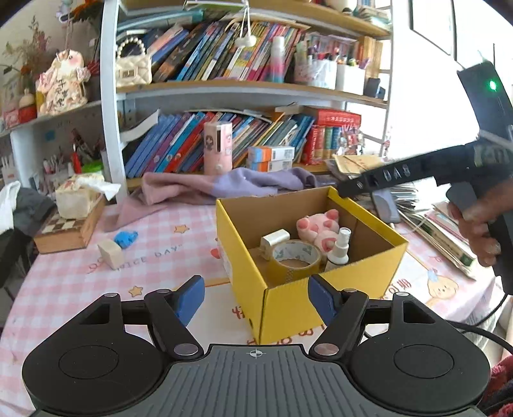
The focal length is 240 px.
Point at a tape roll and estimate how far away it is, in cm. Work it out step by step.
Position in the image: (298, 252)
Endpoints: (268, 267), (320, 252)
Size in pixels = sqrt((320 - 268)^2 + (267 - 252)^2) = 54 px
True size ≈ 9.6 cm
Distance = focal length * true size / size in pixels = 240 * 9.6 / 54 = 42.7 cm
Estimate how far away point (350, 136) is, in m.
0.811
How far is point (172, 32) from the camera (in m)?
0.492
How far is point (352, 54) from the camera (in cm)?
69.3
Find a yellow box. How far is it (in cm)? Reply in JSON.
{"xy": [280, 311], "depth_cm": 26.4}
